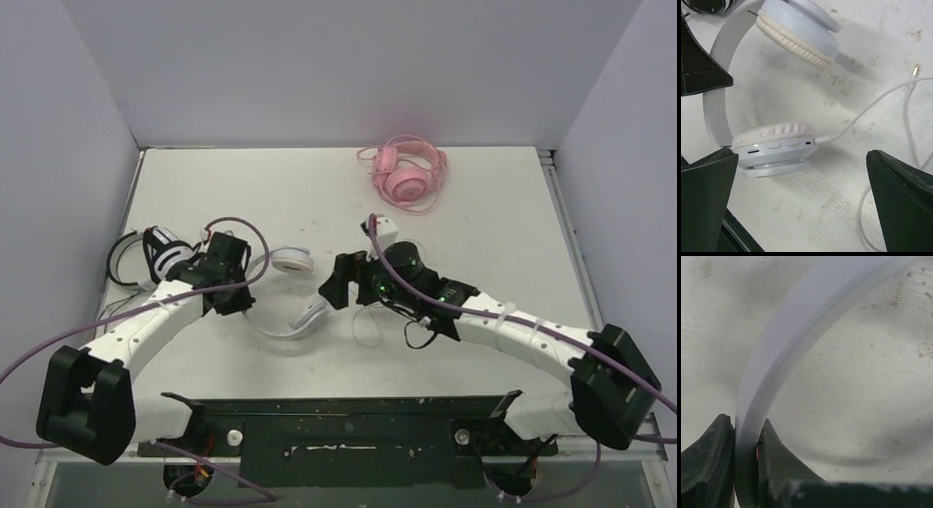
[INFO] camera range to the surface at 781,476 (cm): 7.7
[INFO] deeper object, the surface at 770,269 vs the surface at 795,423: surface at 795,423
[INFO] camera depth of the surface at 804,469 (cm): 8.5
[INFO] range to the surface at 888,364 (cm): 22.2
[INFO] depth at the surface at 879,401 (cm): 23.3
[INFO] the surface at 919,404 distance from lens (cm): 24.4
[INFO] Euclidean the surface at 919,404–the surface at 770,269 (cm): 14.8
